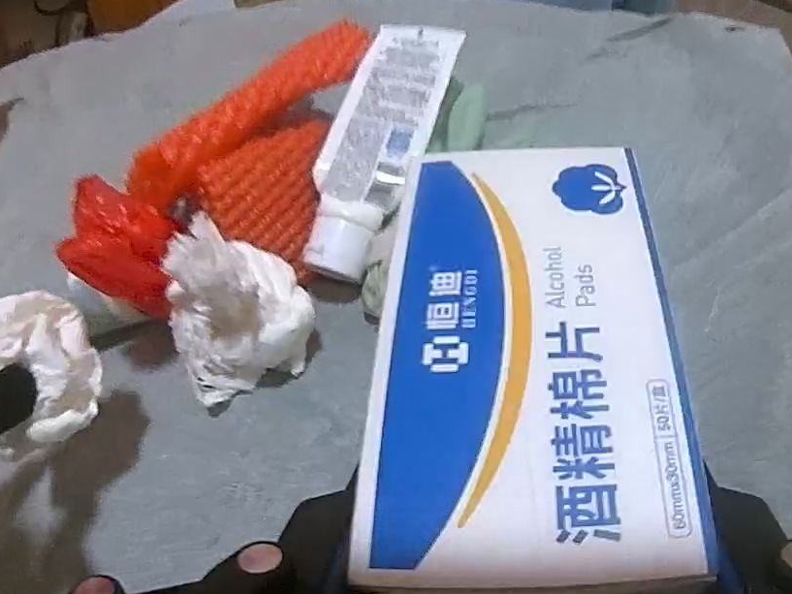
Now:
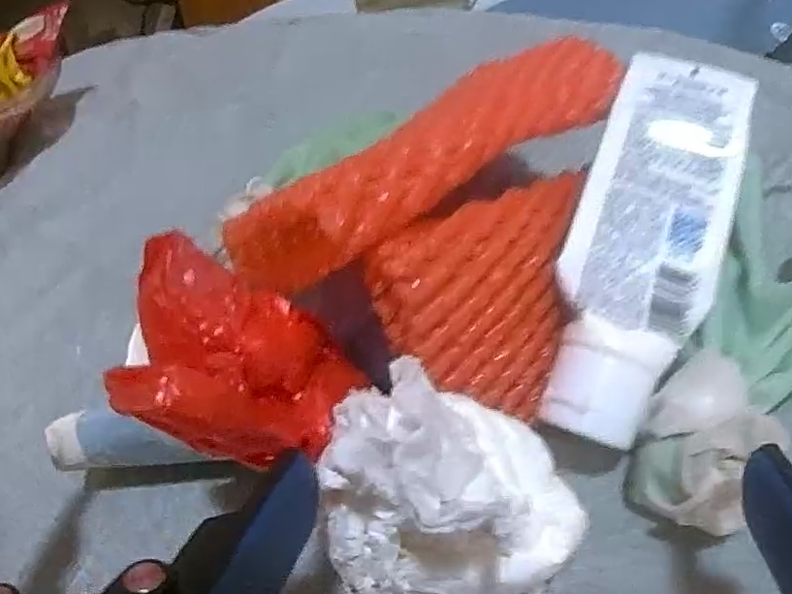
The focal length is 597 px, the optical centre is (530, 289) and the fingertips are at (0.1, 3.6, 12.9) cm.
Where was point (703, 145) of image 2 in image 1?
[417, 84]
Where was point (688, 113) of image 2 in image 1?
[410, 63]
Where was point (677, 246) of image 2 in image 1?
[391, 150]
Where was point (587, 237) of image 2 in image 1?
[333, 151]
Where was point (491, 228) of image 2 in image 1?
[267, 152]
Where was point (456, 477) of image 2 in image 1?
[226, 273]
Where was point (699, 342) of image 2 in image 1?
[398, 206]
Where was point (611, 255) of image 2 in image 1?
[347, 160]
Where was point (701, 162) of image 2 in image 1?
[414, 95]
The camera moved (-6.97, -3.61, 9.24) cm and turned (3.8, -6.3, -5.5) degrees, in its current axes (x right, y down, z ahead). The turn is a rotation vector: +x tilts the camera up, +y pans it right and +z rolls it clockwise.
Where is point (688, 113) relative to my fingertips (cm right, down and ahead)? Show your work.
In image 1: (410, 63)
Lens distortion: too large to triangulate
Depth ≈ 18.7 cm
Right of the camera ≈ 5.3 cm
Down from the camera ≈ -5.8 cm
From the fingertips = (right, down, depth) - fingertips = (5.3, -5.8, 18.7) - (0.1, 3.6, 12.9) = (5.2, -9.4, 5.8) cm
Between the fingers? no
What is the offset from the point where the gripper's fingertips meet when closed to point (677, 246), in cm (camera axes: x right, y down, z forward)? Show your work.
In image 1: (391, 150)
Lens distortion: small
With the camera's turn undone = (391, 150) rotated by (-3.8, 6.3, 5.5) degrees = (472, 184)
Parallax in x = 472 - 677 = -205 px
Pixels from centre = 472 - 530 = -58 px
Depth = (focal length * move right - pixels from centre * move ahead) / parallax = (597 * (-6.97) - (-58) * 9.24) / (-205) = (-4161.09 - (-535.92)) / (-205) = -3625.17 / (-205) = 17.7 cm
Right of the camera = (x - centre x) * depth / focal length = (677 - 530) * 17.7 / 597 = 4.4 cm
Down from the camera = (y - centre y) * depth / focal length = (246 - 289) * 17.7 / 597 = -1.3 cm
From the fingertips = (right, down, depth) - fingertips = (4.4, -1.3, 17.7) - (0.1, 3.6, 12.9) = (4.3, -4.9, 4.8) cm
Between the fingers? no
